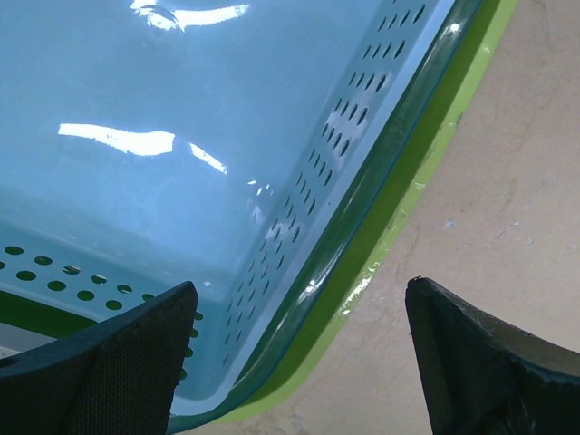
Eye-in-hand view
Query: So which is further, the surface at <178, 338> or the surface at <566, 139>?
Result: The surface at <566, 139>.
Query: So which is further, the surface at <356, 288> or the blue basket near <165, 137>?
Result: The blue basket near <165, 137>.
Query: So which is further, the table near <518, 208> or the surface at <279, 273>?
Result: The table near <518, 208>.
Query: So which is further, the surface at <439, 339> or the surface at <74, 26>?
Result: The surface at <74, 26>.
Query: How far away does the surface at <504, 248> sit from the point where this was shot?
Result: 28.7 centimetres.
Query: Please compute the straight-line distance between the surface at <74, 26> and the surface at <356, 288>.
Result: 22.5 centimetres.
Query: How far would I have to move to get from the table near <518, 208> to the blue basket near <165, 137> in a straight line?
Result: 25.8 centimetres.
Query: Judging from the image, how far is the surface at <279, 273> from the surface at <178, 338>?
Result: 6.4 centimetres.
